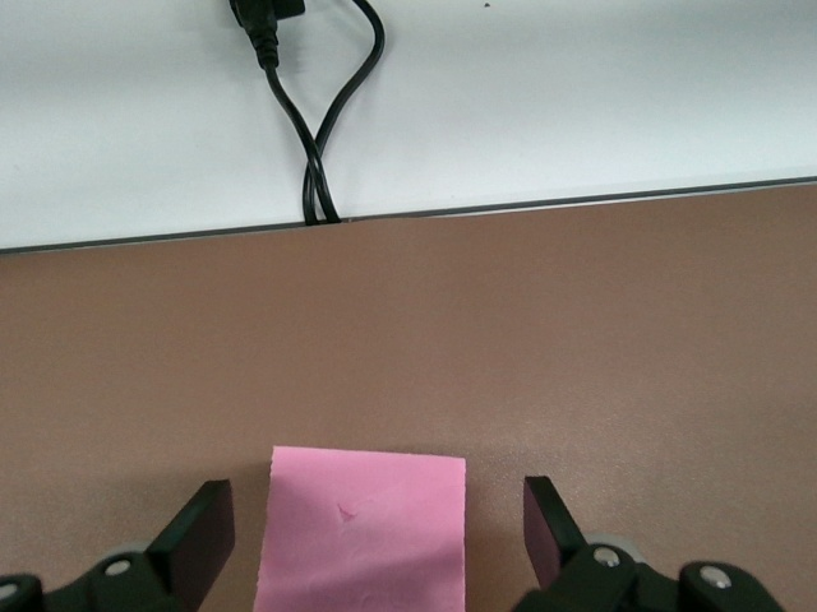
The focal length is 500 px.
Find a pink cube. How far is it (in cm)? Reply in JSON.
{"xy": [363, 534], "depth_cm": 15.3}
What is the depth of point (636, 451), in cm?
21.0
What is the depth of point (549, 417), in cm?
21.6
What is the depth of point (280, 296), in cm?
24.0
